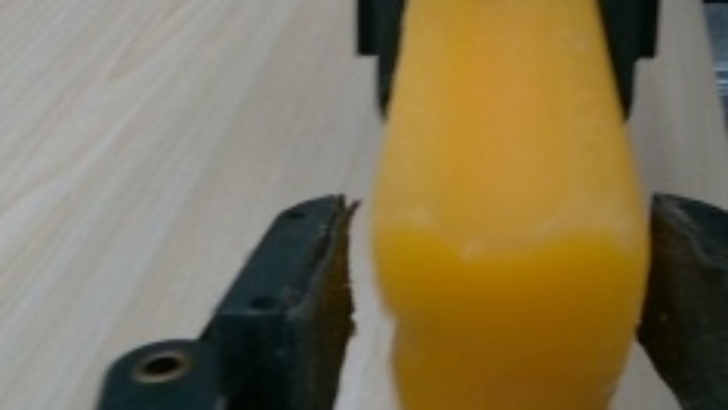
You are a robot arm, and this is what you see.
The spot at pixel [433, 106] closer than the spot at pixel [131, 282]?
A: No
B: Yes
B
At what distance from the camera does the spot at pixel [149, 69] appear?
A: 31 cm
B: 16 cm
A
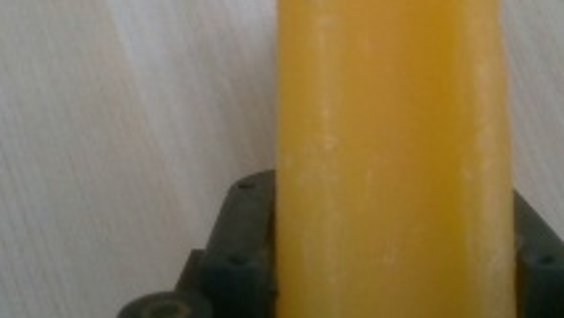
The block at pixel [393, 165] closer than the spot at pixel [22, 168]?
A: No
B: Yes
B
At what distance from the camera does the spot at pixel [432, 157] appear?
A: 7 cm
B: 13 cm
A
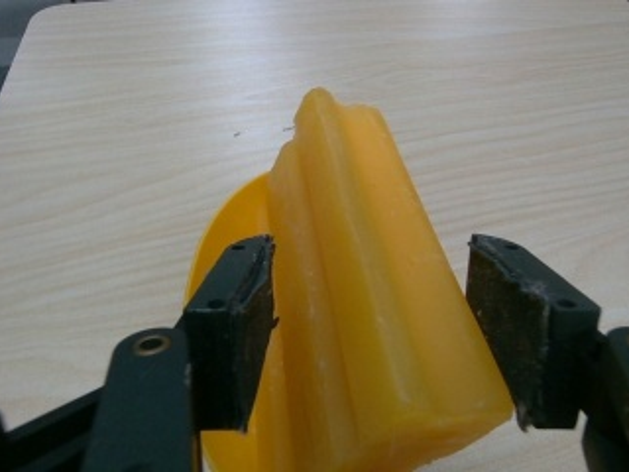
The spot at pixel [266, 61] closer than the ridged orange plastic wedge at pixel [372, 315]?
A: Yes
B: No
B
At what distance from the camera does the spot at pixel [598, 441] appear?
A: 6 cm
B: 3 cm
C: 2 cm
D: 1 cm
A
